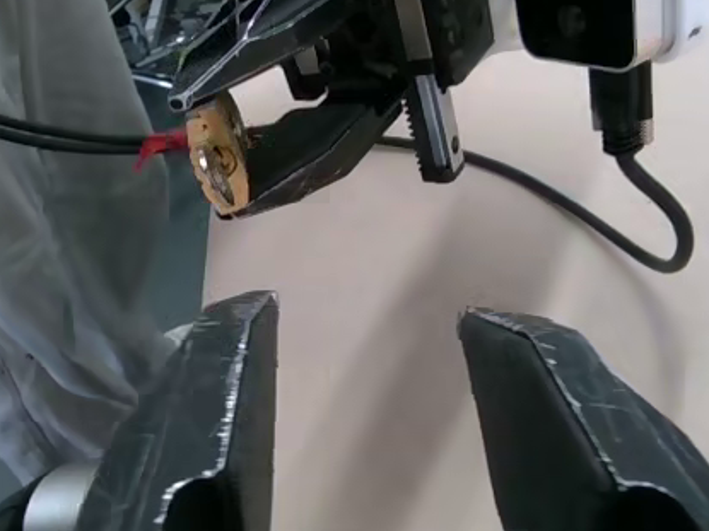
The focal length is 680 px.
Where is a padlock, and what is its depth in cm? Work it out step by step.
Position in the image: (217, 169)
Endpoints: (192, 160), (246, 151)
Apparent size = sqrt((246 - 192)^2 + (160 - 151)^2) = 55 px
Physical size: about 1.2 cm
Distance from the camera = focal length * physical size / apparent size = 680 * 1.2 / 55 = 14.8 cm
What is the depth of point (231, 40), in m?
0.143
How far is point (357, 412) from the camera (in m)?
0.257
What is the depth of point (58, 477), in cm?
38.4
